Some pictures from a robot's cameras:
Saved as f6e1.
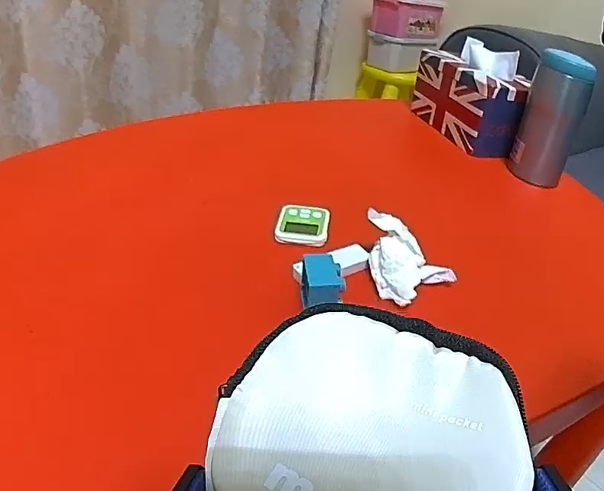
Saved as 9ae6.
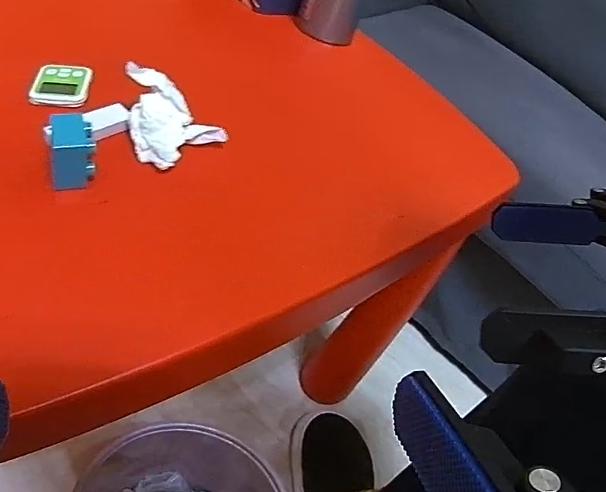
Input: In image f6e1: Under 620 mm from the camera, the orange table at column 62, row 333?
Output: yes
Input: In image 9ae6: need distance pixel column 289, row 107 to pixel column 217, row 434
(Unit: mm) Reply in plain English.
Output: The segment joining pixel column 289, row 107 and pixel column 217, row 434 has a length of 316 mm.
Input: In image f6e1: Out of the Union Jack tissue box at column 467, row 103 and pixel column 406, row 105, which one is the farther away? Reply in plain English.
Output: Depth comparison of the Union Jack tissue box at column 467, row 103 and pixel column 406, row 105: the farther is pixel column 406, row 105.
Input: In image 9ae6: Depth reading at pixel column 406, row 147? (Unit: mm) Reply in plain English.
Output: Looking through the camera, pixel column 406, row 147 is about 388 mm away.
